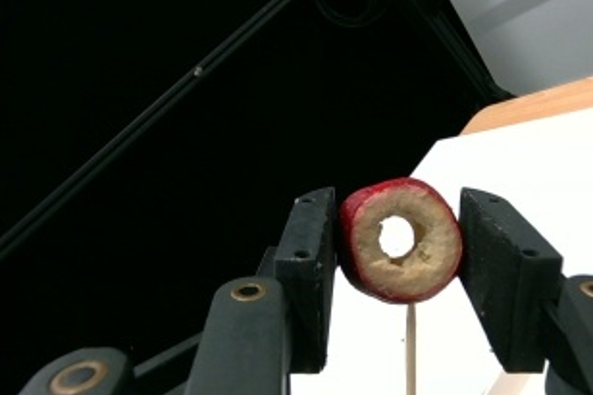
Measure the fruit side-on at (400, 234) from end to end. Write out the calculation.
Physical span: about 2.5 cm
Endpoints: (400, 178), (400, 303)
Apparent span = 303 - 178 = 125 px
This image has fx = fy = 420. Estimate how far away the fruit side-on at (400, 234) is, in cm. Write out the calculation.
Depth = focal length * physical span / apparent span = 420 * 2.5 / 125 = 8.4 cm
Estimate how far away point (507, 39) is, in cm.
170.1
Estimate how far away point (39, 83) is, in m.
1.018
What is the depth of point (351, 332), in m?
0.423
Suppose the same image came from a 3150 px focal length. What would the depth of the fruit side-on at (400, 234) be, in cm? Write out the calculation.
Depth = focal length * physical span / apparent span = 3150 * 2.5 / 125 = 63.0 cm
